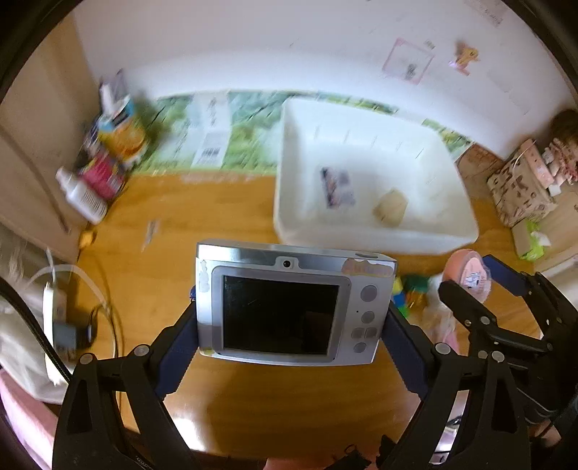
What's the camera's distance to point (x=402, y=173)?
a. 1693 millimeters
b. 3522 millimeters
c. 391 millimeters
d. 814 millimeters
c.
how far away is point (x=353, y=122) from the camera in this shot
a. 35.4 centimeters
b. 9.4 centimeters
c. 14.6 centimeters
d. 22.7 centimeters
a.
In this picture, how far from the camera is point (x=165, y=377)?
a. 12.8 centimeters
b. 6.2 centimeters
b.
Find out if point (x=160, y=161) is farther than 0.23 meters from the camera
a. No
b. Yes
b.
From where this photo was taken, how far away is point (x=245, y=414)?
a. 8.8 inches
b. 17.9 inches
a.
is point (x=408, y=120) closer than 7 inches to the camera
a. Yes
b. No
b.
